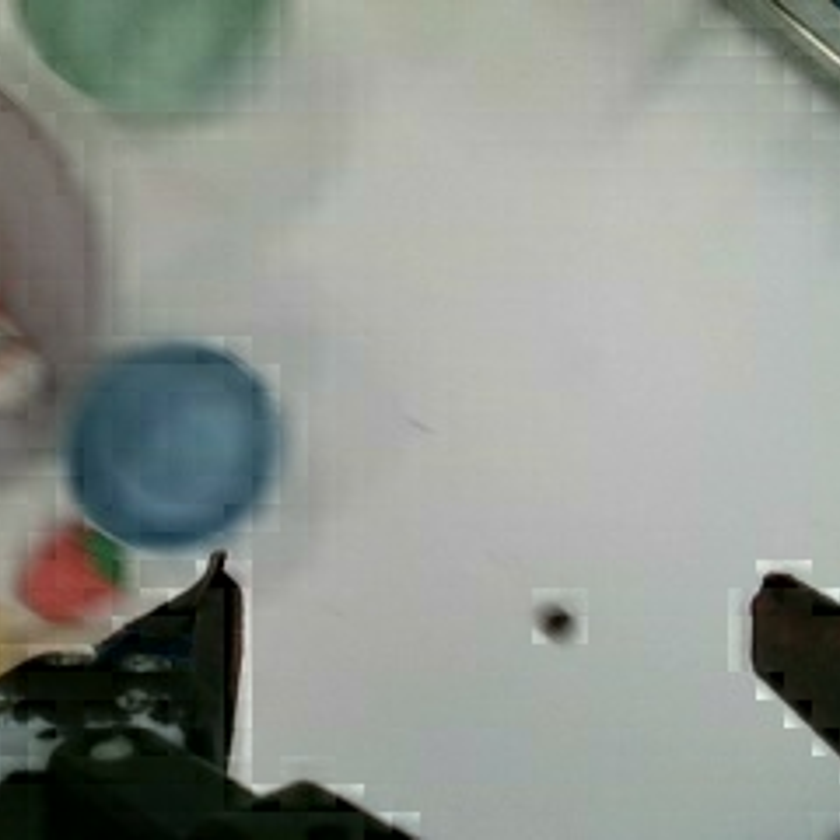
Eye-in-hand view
Would the blue bowl at (176, 432) go between two walls 5 cm apart? True or false?
Answer:
false
Tell me the distance from the viewpoint to the blue bowl at (176, 432).
Answer:
I'd estimate 49.3 cm.
